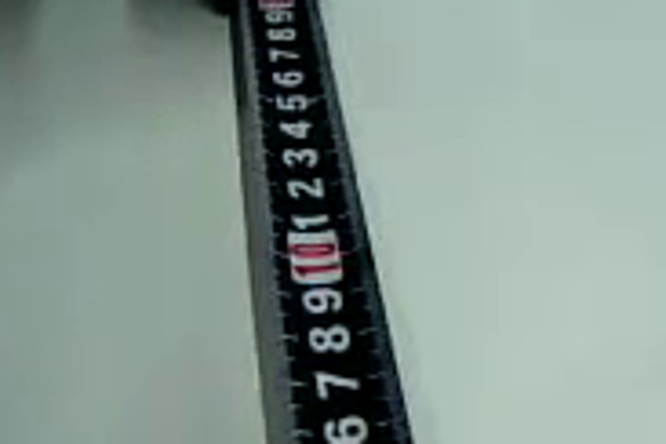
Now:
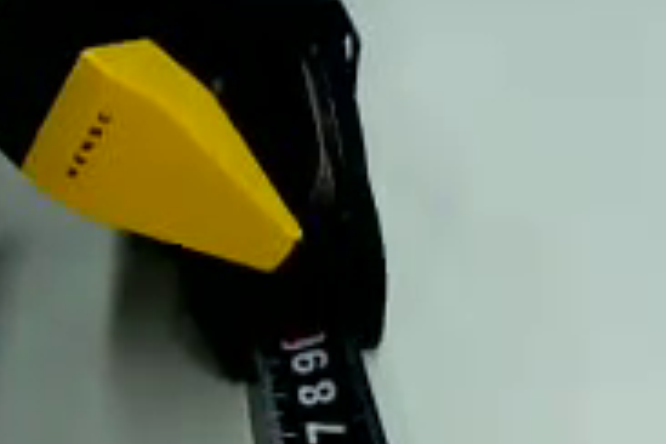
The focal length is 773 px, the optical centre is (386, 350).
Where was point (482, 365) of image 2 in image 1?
[411, 8]
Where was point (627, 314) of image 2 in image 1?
out of view
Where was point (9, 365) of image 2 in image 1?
[47, 23]
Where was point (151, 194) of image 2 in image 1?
out of view
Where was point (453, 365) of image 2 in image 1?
[389, 7]
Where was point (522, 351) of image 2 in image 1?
[443, 1]
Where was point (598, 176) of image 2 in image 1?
out of view
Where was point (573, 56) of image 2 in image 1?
out of view
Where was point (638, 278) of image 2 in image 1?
out of view
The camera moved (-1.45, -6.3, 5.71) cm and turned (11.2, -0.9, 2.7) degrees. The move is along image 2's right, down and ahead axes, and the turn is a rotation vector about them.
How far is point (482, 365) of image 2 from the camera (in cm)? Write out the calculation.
Match in image 1: (411, 8)
Lens distortion: too large to triangulate
Estimated depth: about 17.5 cm
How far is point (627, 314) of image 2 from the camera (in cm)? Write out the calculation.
Match in image 1: out of view, so can't triangulate
Estimated depth: about 18.1 cm
